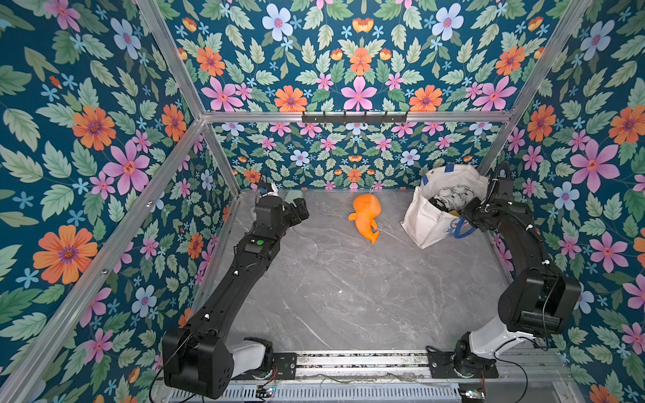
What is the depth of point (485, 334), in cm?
59.6
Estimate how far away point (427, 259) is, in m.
0.993
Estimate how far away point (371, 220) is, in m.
1.068
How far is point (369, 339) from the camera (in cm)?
81.1
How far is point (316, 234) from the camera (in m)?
1.072
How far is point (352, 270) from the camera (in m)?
0.972
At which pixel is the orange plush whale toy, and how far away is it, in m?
(367, 207), 1.054 m
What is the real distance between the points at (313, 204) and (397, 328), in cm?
64.4
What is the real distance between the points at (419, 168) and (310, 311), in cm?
80.6
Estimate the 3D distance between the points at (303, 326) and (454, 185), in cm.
83.5
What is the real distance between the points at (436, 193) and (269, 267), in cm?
80.0
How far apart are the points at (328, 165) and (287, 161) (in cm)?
18.8
